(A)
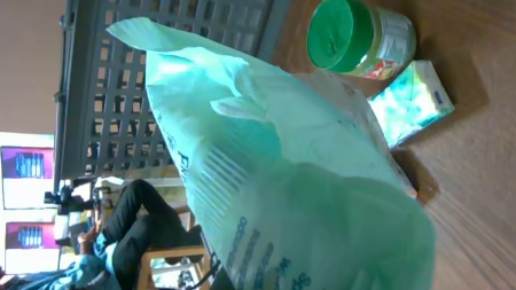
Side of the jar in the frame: right.
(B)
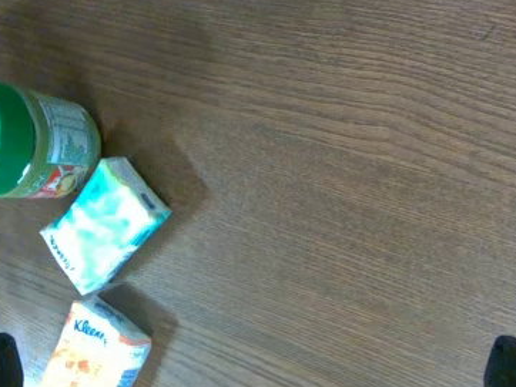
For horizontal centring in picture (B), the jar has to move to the right.
